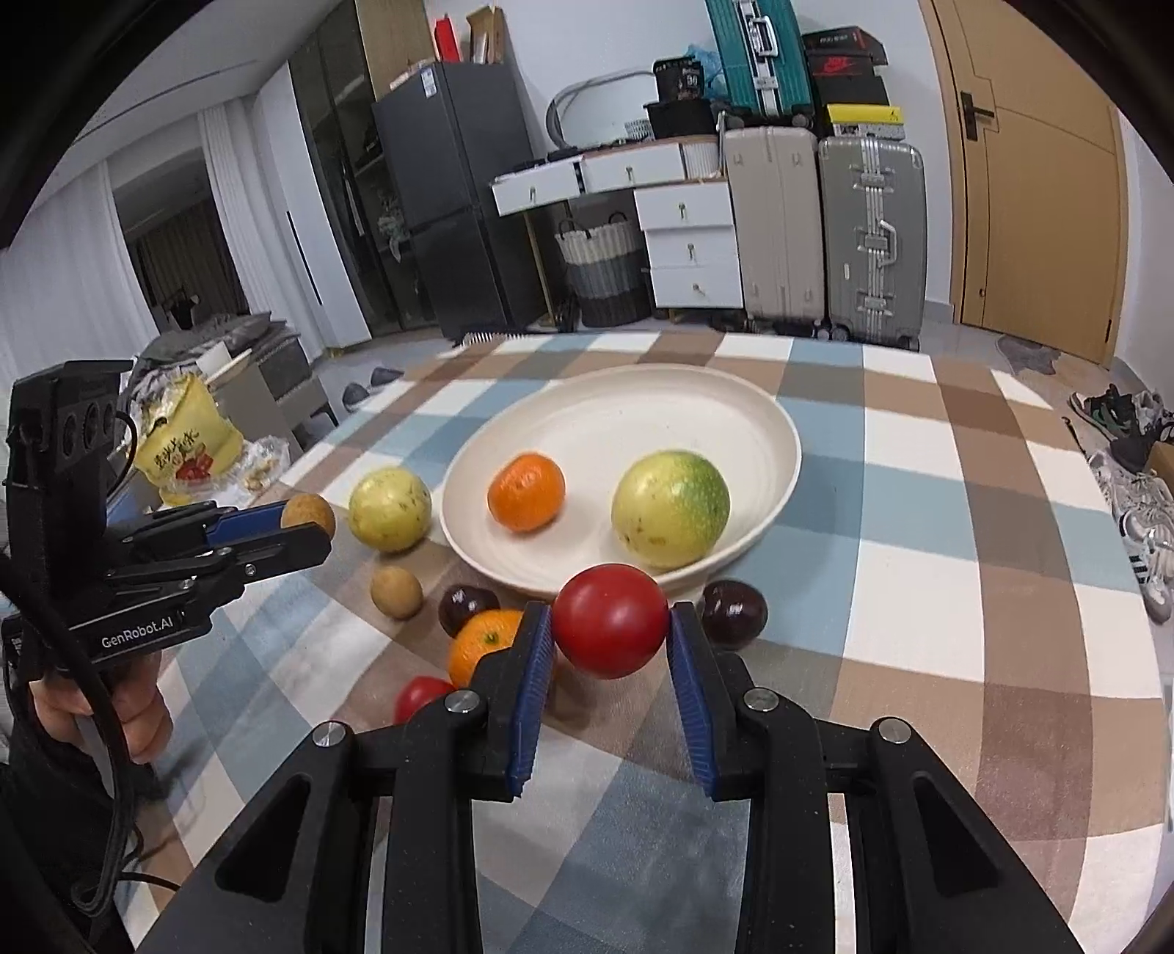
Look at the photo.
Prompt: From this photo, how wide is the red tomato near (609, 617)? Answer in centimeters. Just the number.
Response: 3.1

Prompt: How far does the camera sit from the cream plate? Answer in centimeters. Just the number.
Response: 31.0

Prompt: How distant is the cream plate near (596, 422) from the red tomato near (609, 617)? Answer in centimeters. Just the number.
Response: 21.8

